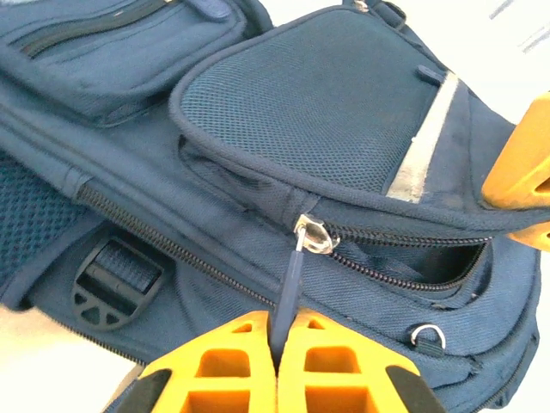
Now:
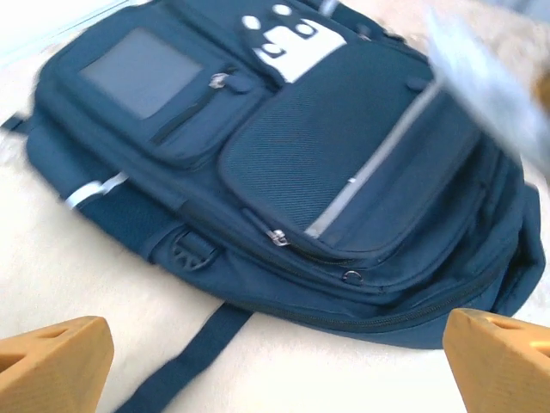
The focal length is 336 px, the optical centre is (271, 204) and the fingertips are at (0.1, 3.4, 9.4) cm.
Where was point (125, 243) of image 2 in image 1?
out of view
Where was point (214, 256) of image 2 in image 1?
[152, 295]
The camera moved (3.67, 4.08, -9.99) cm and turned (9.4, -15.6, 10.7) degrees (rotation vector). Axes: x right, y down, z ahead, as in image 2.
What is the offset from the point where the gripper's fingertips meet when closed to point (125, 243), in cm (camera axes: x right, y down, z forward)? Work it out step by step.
Match in image 1: out of view, so can't triangulate
Estimated depth ≈ 24.8 cm
Right of the camera = (x - centre x) · depth / focal length = (125 - 271) · 24.8 / 336 = -10.8 cm
Down from the camera = (y - centre y) · depth / focal length = (243 - 204) · 24.8 / 336 = 2.9 cm
Offset = (right, down, depth) - fingertips = (-10.8, 2.9, 24.8) - (0.1, 3.4, 9.4) = (-10.9, -0.5, 15.4) cm
Between the fingers? no
